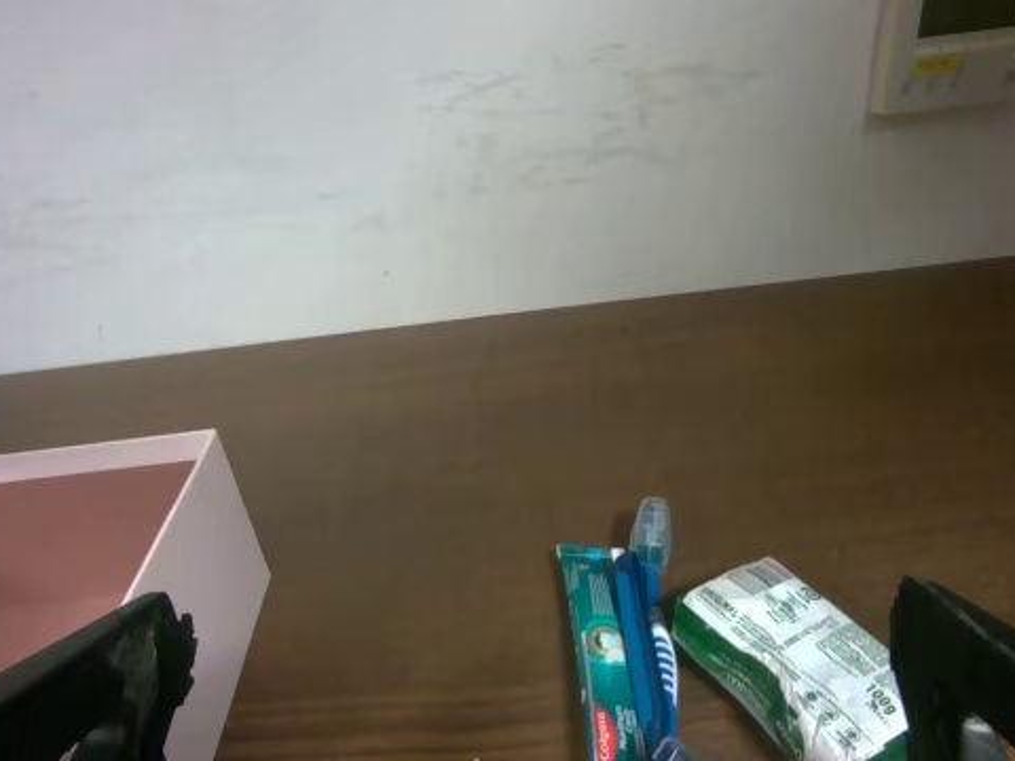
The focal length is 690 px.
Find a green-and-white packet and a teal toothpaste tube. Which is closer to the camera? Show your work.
Green-and-white packet: at (800, 664), depth ≈ 24.5 cm
Teal toothpaste tube: at (588, 561), depth ≈ 33.1 cm
Depths: 24.5 < 33.1
Answer: green-and-white packet
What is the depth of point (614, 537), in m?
0.359
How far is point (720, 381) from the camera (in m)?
0.487
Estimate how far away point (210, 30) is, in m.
0.507
